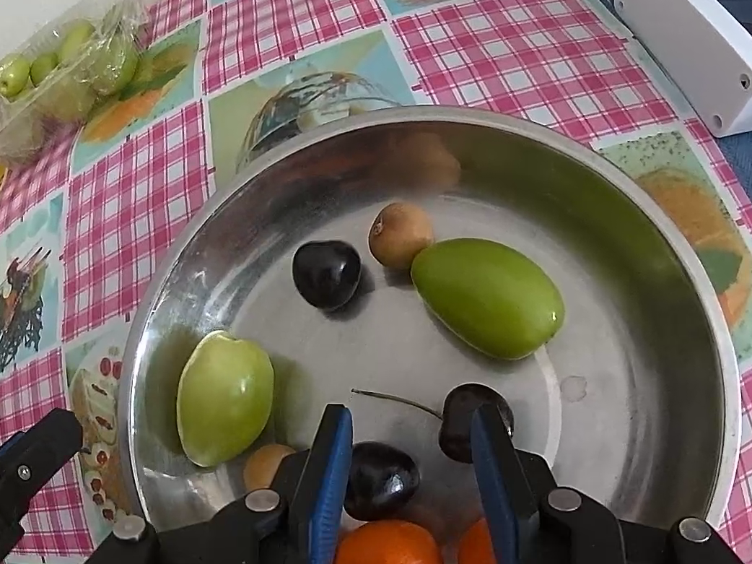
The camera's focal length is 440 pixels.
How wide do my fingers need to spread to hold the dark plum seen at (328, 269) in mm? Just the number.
28
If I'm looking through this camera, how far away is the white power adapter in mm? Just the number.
156
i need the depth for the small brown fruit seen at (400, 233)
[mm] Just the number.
166
